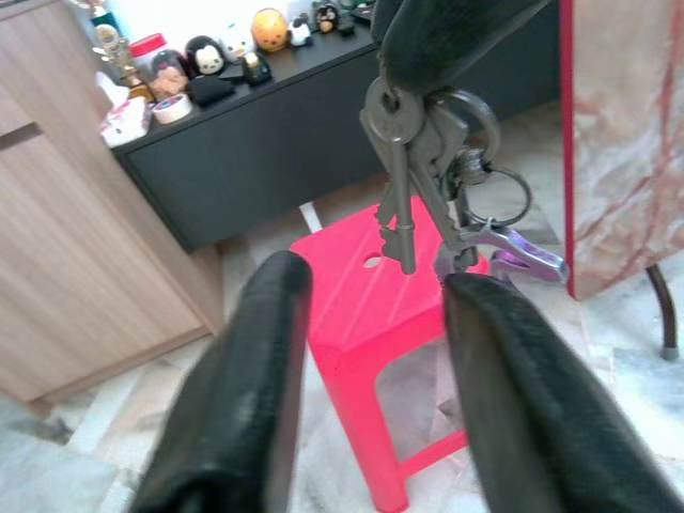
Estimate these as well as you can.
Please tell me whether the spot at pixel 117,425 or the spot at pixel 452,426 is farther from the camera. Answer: the spot at pixel 117,425
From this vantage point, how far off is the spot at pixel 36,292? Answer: approximately 988 millimetres
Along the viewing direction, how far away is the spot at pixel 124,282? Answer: approximately 1033 millimetres
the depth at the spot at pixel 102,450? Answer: approximately 1068 millimetres
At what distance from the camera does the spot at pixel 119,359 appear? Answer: approximately 1163 millimetres
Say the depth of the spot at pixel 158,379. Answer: approximately 1192 millimetres
